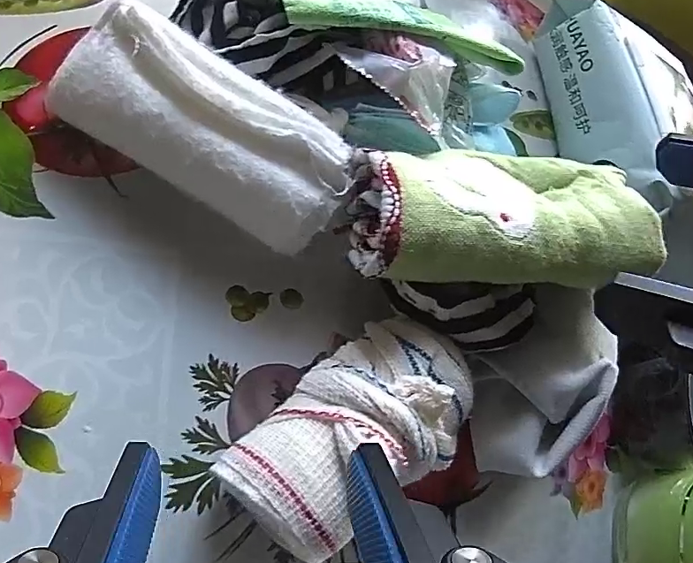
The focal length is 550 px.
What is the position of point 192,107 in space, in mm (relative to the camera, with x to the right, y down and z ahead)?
(-46, -55, 157)

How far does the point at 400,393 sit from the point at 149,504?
0.242 ft

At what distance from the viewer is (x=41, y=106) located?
16.3 centimetres

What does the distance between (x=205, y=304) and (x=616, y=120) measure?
0.206m

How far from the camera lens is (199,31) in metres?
0.173

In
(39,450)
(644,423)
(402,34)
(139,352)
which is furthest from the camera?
(644,423)

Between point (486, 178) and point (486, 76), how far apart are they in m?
0.068

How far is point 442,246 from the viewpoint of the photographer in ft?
0.491

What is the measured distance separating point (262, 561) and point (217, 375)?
0.063 meters

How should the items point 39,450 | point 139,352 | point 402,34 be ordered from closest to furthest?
point 39,450, point 139,352, point 402,34

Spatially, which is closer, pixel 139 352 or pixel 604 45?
pixel 139 352

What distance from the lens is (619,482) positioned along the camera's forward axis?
23.4 cm

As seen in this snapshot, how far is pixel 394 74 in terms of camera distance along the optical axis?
0.168m

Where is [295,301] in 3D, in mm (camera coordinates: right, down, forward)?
(-17, 7, 184)

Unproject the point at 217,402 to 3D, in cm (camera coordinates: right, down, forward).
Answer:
(-4.0, 3.8, 16.3)

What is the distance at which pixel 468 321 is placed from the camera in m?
0.165

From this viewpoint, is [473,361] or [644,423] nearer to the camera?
[473,361]

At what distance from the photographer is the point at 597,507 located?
224 mm

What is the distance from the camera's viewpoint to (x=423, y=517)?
3.59 inches

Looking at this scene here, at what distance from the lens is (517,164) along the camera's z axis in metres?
0.186

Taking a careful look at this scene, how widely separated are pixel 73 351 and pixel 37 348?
1.2 cm

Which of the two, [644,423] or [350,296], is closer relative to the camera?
[350,296]

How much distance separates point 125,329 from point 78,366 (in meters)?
0.019
